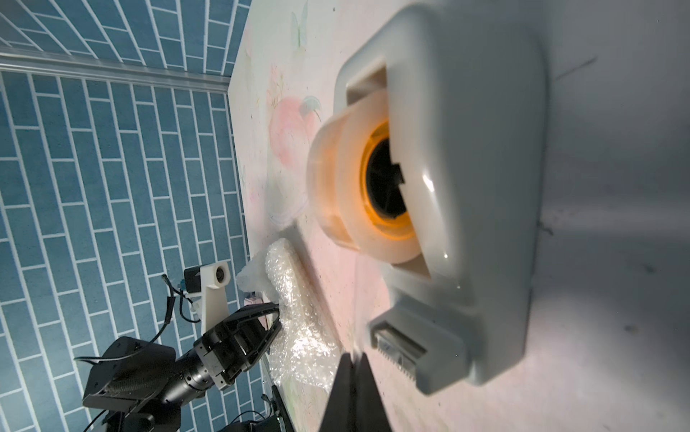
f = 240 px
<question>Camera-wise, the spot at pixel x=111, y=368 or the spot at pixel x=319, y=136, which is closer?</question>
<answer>The spot at pixel x=319, y=136</answer>
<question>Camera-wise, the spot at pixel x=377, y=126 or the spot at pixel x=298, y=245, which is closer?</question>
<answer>The spot at pixel x=377, y=126</answer>
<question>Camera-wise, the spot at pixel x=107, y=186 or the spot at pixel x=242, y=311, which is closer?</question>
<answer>The spot at pixel x=242, y=311</answer>
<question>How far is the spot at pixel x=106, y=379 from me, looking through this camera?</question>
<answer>Approx. 26.7 centimetres</answer>
